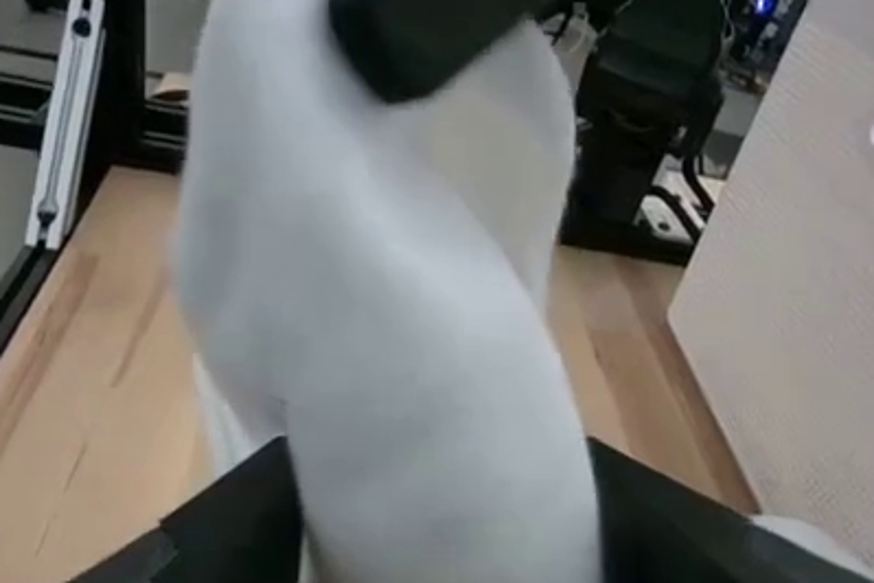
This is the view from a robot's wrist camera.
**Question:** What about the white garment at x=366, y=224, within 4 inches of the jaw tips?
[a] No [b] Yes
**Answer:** [b]

